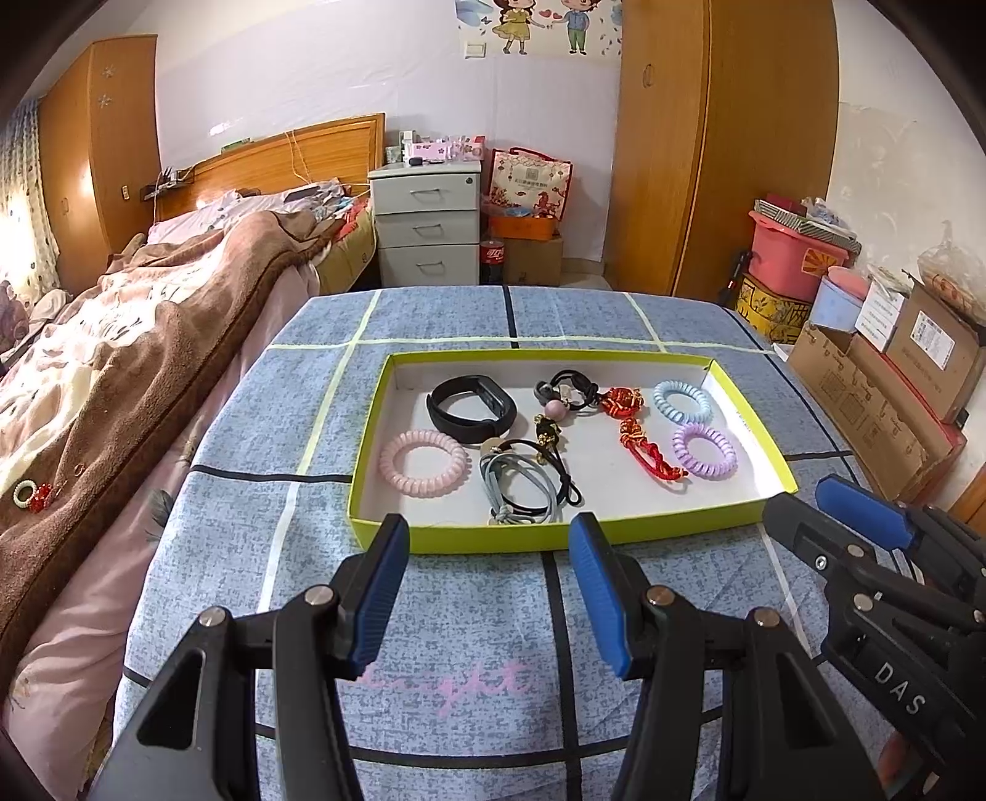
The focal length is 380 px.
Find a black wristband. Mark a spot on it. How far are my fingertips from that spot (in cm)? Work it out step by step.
Where the fingertips would meet: at (486, 522), depth ≈ 13.1 cm
Black wristband: at (470, 432), depth ≈ 24.6 cm
Forward = object depth - fingertip depth = 24.6 - 13.1 = 11.5 cm
Right of the fingertips ≈ -1.1 cm
Down from the fingertips ≈ -2.9 cm
Straight-line distance = √(forward² + right² + down²) = √(11.5² + (-1.1)² + (-2.9)²) = 11.9 cm
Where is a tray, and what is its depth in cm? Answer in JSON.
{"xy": [590, 437], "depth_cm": 26.1}
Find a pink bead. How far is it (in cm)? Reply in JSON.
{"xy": [556, 410], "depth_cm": 26.5}
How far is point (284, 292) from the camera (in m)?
0.670
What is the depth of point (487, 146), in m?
1.376
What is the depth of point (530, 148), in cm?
137.8
